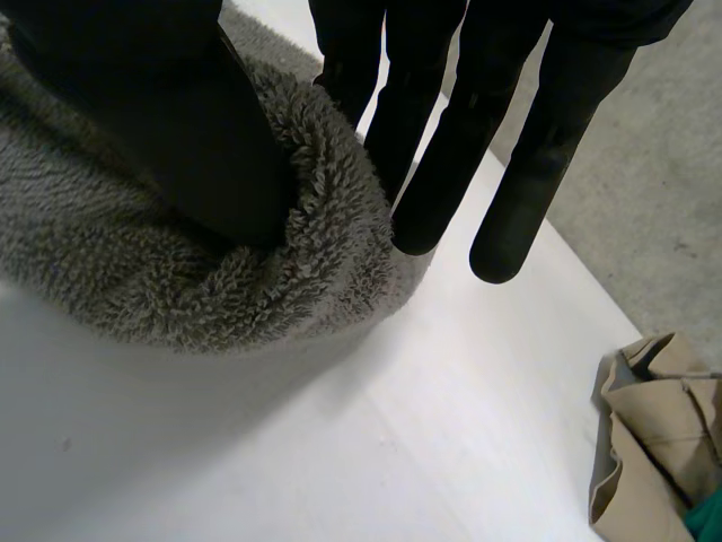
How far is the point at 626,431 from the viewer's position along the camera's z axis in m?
0.282

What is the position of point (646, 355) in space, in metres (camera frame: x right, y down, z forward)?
(0.229, 0.069, 0.348)

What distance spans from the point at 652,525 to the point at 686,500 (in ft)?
0.168

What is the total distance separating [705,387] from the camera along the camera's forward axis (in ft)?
0.951

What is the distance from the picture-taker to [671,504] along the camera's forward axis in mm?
253

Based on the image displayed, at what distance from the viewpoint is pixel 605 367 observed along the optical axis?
36.9cm

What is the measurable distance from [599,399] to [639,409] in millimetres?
47

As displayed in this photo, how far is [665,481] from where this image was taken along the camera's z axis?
0.265 meters

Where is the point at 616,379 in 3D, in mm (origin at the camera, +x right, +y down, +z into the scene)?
(192, 83, 327)

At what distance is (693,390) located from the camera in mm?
282

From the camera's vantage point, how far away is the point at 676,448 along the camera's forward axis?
0.874 ft

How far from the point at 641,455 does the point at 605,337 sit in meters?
0.160

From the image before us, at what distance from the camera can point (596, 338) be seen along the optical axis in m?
0.396

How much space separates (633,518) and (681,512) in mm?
48

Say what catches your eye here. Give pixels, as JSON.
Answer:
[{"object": "towel", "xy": [137, 260]}]
